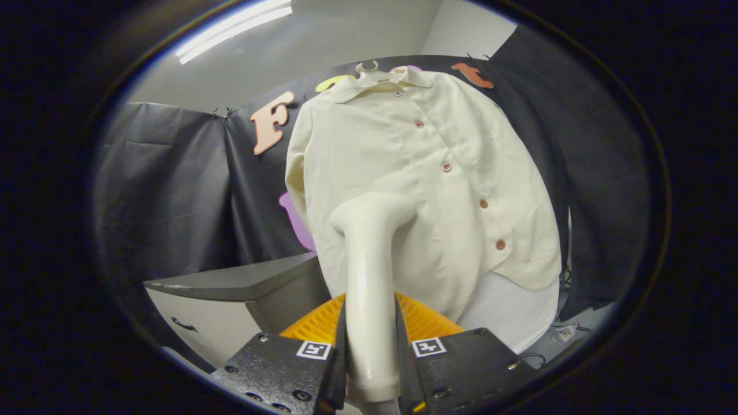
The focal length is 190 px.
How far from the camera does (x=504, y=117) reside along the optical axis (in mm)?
269

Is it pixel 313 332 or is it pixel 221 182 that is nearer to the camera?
pixel 313 332

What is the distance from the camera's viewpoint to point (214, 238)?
20.32 inches

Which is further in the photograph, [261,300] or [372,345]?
[261,300]

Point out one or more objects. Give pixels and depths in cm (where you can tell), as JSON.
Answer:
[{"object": "hanger", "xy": [367, 67]}, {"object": "grey-topped cabinet", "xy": [230, 282]}, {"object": "cream button-up shirt", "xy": [426, 173], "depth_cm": 26.6}, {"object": "white panel", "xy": [513, 311], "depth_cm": 20.0}, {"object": "cream garment steamer", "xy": [369, 276], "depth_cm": 12.8}]

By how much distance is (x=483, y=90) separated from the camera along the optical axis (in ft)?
1.975

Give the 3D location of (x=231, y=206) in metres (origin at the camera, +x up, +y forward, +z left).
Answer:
(0.040, 0.618, 0.583)

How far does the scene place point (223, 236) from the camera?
55.8cm

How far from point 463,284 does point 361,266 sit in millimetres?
181

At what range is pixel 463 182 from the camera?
254mm

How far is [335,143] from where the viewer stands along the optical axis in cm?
29.1

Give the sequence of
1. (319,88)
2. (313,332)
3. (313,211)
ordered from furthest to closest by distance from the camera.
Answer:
(319,88), (313,211), (313,332)

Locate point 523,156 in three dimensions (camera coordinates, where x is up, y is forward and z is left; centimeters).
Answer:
(12.1, 24.3, -27.1)

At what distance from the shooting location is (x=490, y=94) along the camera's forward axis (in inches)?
23.45

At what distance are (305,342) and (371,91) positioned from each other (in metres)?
0.426

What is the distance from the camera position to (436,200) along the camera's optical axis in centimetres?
25.7

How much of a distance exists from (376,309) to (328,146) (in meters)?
0.282

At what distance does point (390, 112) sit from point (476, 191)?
215 mm
